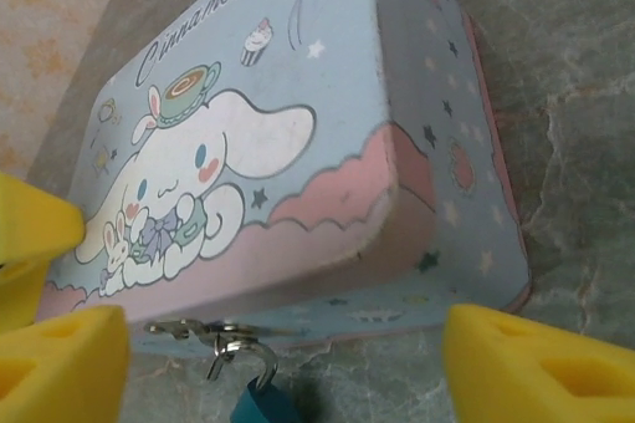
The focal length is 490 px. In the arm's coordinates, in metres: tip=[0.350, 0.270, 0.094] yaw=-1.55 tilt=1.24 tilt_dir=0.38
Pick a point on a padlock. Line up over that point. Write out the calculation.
Padlock: pixel (264, 417)
Where the gripper would land: (481, 382)
Error right in the picture ≈ -0.065 m
Error up in the picture ≈ -0.006 m
Picture right, in the arm's axes = (cos(yaw), sin(yaw)) = (cos(-1.55), sin(-1.55)) = (0.021, -1.000)
Picture up, in the arm's axes = (-sin(yaw), cos(yaw)) = (1.000, 0.021)
Move = error right · picture right + error up · picture up = -0.065 · (0.021, -1.000) + (-0.006) · (1.000, 0.021) = (-0.007, 0.065) m
Target = tip + move = (0.350, 0.270) + (-0.007, 0.065) = (0.343, 0.335) m
Length of the move = √((-0.007)² + 0.065²) = 0.065 m
Lined up to begin with (within 0.02 m)? 0.065 ≥ 0.02, so no
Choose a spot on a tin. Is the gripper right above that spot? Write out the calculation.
Tin: pixel (256, 100)
Where the gripper would land: (481, 382)
Error right in the picture ≈ -0.012 m
Error up in the picture ≈ 0.065 m
Picture right, in the arm's axes = (cos(yaw), sin(yaw)) = (cos(-1.55), sin(-1.55)) = (0.021, -1.000)
Picture up, in the arm's axes = (-sin(yaw), cos(yaw)) = (1.000, 0.021)
Move = error right · picture right + error up · picture up = -0.012 · (0.021, -1.000) + 0.065 · (1.000, 0.021) = (0.065, 0.013) m
Target = tip + move = (0.350, 0.270) + (0.065, 0.013) = (0.415, 0.283) m
Length of the move = √(0.065² + 0.013²) = 0.066 m
Lined up (within 0.02 m)? 0.066 ≥ 0.02, so no
